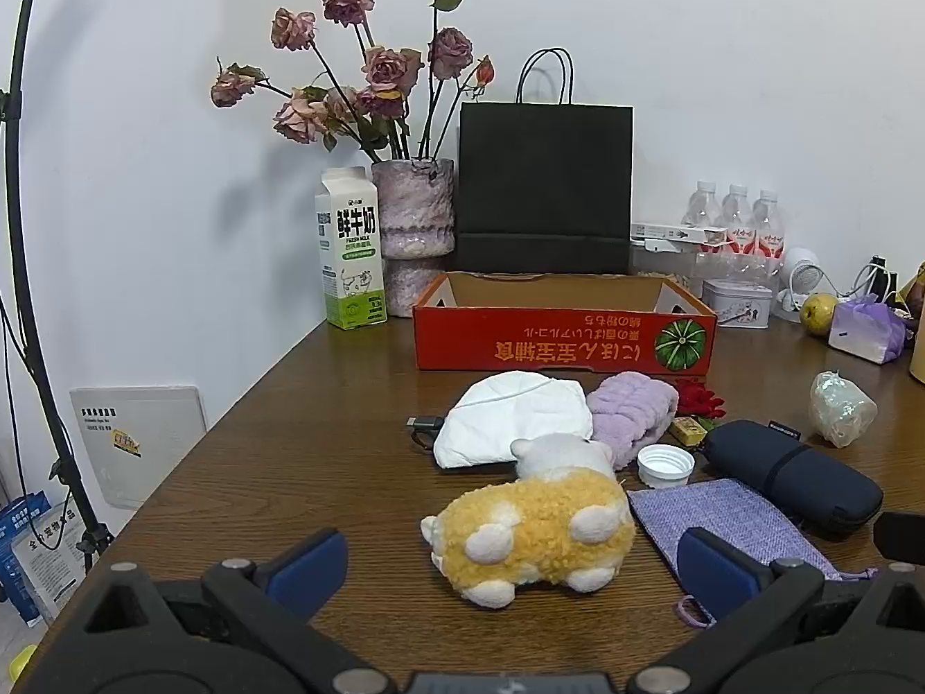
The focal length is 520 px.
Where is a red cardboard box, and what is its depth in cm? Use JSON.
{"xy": [474, 322], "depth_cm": 52.8}
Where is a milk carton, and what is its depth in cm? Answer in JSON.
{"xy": [351, 279], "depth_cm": 69.1}
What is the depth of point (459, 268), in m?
0.740
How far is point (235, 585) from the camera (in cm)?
8.3
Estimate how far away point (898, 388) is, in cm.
53.0
